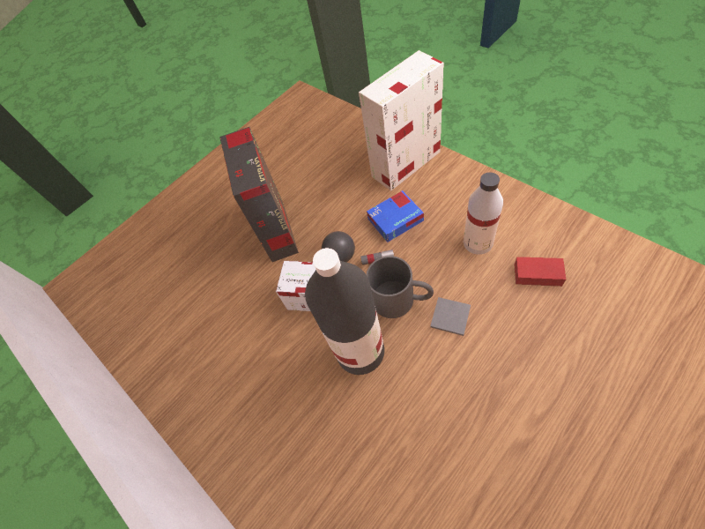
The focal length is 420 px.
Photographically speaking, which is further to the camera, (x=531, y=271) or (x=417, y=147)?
(x=417, y=147)

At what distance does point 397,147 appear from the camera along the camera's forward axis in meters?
0.852

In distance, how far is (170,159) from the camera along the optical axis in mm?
2192

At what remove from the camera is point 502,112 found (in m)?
2.016

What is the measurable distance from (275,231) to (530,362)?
50.8cm

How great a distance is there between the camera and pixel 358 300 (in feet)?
1.755

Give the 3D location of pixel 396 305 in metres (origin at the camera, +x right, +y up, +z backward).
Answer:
(0.076, -0.071, -0.736)

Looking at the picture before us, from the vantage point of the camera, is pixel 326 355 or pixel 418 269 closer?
pixel 326 355

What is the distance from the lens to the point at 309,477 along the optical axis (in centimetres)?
66.2

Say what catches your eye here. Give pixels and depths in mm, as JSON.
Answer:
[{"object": "box", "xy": [395, 216], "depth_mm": 865}, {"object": "bottle", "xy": [345, 312], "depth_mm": 533}, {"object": "block", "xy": [539, 271], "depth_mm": 758}]

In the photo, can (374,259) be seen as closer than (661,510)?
No

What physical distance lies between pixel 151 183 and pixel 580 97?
2117 millimetres

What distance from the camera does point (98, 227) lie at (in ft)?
6.597

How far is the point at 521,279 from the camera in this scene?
0.764m

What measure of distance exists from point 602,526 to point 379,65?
229.8 cm

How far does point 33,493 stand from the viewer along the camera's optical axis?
4.640 ft

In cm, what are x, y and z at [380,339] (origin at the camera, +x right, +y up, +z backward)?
(4.5, -12.1, -68.2)

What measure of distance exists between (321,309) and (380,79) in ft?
1.576
